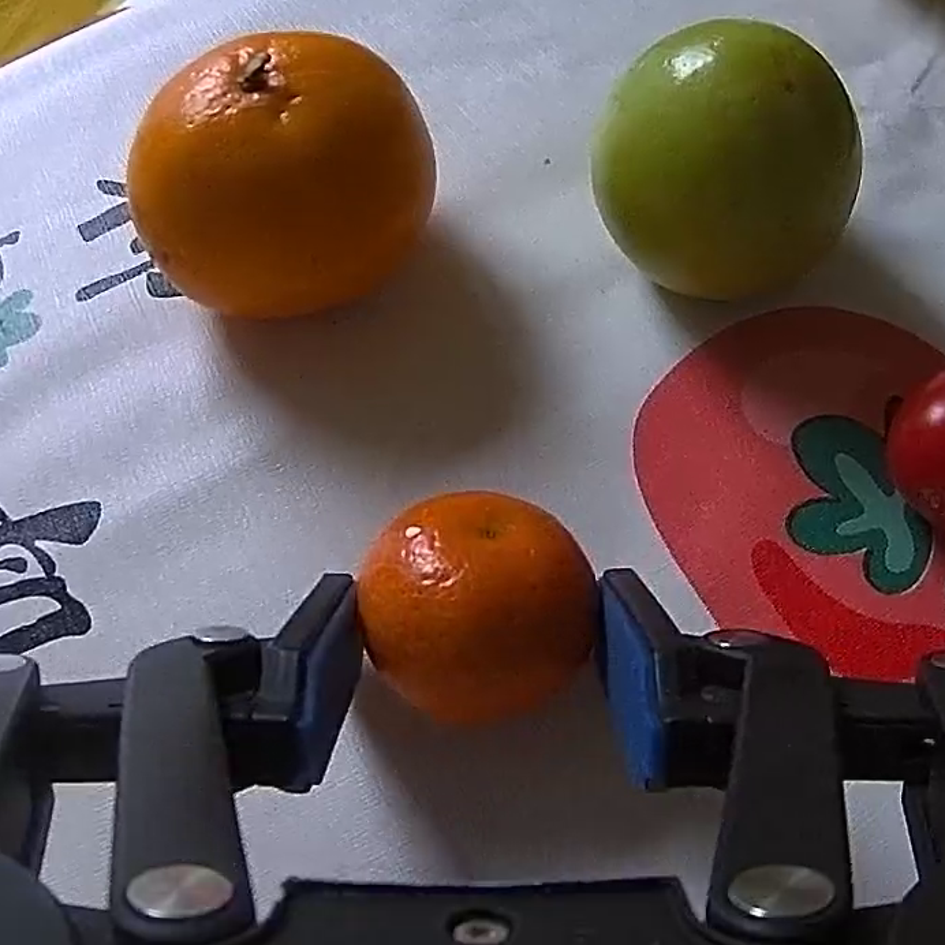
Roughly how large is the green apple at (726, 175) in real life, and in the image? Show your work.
Actual span ≈ 5.5 cm
Edges: (726, 18), (726, 302)
Span in the image = 302 - 18 = 284 px
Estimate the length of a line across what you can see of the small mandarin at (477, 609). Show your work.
Actual span ≈ 3.4 cm
Edges: (473, 490), (481, 725)
Span in the image = √((481 - 473)² + (725 - 490)²) = 235 px
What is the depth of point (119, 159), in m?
0.24
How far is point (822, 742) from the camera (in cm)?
8.2
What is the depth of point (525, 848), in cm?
14.8
